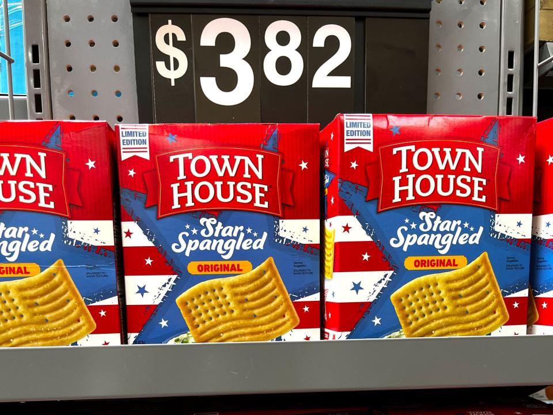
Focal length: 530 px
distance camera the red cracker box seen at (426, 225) 445 millimetres
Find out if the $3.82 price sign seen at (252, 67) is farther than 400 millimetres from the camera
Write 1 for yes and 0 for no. 1
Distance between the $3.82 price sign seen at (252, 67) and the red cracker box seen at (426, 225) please 292 millimetres
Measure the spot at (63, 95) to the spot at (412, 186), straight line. 428 millimetres
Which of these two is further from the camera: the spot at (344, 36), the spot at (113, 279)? the spot at (344, 36)
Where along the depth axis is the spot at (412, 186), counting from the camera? 444 millimetres
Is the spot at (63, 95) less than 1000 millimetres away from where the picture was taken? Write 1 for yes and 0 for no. 1
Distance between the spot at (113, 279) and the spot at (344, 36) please 380 millimetres
